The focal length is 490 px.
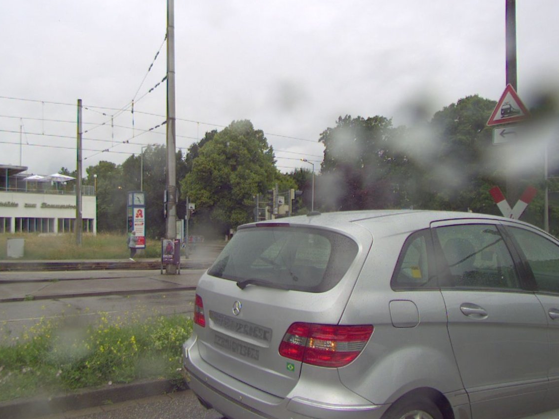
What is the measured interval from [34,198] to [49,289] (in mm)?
39481

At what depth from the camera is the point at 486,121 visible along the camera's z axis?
10.6 metres

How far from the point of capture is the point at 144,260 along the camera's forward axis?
24.7 metres

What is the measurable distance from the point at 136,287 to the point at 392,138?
71.6 metres

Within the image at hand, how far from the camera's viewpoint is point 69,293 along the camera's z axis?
473 inches

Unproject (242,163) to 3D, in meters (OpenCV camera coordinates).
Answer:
(-5.01, -5.74, 63.96)

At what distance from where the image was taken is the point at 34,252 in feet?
81.2

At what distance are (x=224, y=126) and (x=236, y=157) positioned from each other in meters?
4.85

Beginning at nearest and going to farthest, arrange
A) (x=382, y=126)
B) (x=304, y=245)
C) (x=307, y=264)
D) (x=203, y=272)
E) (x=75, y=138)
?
1. (x=307, y=264)
2. (x=304, y=245)
3. (x=203, y=272)
4. (x=75, y=138)
5. (x=382, y=126)

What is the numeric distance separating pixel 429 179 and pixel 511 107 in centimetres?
5350

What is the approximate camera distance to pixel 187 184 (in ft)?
214

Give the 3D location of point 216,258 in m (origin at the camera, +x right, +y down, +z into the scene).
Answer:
(-0.46, 0.34, 3.53)

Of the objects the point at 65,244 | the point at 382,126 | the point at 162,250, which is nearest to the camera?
the point at 162,250

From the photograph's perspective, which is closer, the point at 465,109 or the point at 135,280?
the point at 465,109

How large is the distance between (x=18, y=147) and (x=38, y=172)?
749cm

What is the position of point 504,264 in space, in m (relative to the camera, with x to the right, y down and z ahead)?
(1.42, 0.34, 3.32)

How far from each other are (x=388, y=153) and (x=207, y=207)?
33.1 meters

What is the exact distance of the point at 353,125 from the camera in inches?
3221

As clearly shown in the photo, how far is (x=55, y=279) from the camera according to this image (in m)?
14.5

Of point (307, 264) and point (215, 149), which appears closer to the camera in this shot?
point (307, 264)

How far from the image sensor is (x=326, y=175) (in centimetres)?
5851

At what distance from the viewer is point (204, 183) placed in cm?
6393

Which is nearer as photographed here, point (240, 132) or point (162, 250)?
point (162, 250)
